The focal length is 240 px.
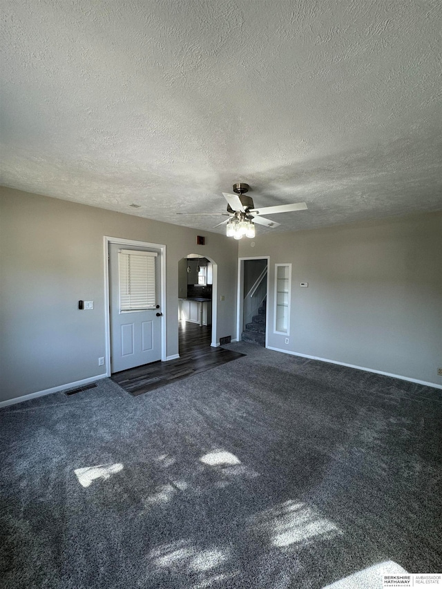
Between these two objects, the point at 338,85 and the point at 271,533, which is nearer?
the point at 338,85

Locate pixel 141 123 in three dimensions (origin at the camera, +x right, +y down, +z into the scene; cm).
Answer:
(-55, -118, 166)

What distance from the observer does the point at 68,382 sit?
11.6 ft

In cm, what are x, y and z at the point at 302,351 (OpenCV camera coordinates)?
(178, 124, 526)

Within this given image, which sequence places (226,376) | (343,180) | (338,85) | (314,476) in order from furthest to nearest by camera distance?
(226,376) > (343,180) > (314,476) > (338,85)

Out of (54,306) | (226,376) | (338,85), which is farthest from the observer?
(226,376)

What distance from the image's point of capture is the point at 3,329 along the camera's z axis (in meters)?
2.97

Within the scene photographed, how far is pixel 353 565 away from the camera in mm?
1403

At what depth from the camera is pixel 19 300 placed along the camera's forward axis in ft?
10.1

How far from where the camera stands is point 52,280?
3.34 m

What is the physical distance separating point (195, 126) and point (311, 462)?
2953 millimetres

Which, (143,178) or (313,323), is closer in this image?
(143,178)

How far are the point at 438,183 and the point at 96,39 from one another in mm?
3278

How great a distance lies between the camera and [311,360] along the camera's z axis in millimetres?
5016

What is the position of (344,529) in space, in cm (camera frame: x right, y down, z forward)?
(83, 158, 161)

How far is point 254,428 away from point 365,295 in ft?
10.5

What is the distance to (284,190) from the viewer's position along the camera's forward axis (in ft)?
9.34

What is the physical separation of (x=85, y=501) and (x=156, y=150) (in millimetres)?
2802

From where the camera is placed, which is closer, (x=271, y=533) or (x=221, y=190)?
(x=271, y=533)

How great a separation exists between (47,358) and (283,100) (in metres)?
3.94

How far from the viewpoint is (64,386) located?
3508mm

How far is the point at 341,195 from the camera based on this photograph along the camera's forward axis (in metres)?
3.03

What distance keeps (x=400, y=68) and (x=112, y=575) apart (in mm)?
3088
